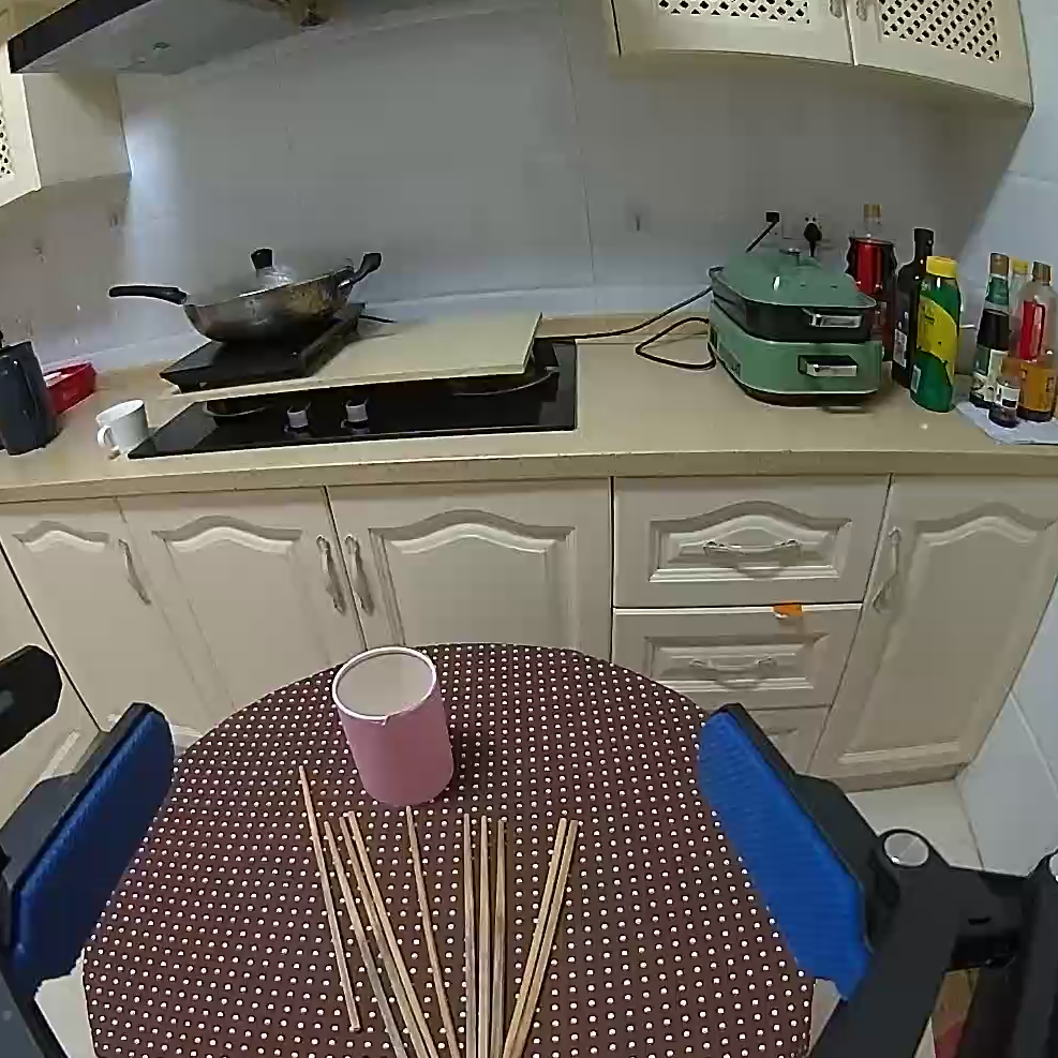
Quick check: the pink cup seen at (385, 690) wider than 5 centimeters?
yep

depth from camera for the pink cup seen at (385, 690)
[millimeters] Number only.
520

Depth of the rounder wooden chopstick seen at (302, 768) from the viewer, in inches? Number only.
21.7

